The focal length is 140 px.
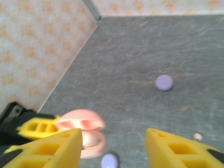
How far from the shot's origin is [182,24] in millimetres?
490

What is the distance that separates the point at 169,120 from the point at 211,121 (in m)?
0.09

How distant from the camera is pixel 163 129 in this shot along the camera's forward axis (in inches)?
14.03

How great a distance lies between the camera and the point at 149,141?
8.4 cm

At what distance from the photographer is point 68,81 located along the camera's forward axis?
63.6cm

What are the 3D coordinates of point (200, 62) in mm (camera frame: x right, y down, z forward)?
(254, -59, 395)

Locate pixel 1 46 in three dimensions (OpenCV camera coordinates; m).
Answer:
(-0.439, -0.143, 0.532)

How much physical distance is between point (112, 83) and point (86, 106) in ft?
0.44

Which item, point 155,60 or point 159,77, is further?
point 155,60

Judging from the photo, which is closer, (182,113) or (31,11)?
(182,113)

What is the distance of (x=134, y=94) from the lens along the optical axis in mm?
445

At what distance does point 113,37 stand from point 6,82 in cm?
50.5

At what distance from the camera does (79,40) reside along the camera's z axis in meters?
0.79

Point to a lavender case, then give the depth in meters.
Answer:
(164, 83), 0.397 meters

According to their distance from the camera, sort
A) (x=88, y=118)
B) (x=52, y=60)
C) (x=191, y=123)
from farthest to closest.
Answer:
(x=52, y=60) > (x=191, y=123) > (x=88, y=118)

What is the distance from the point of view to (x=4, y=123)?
15.3cm

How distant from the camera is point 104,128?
17.18 inches

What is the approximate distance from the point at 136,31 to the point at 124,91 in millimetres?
282
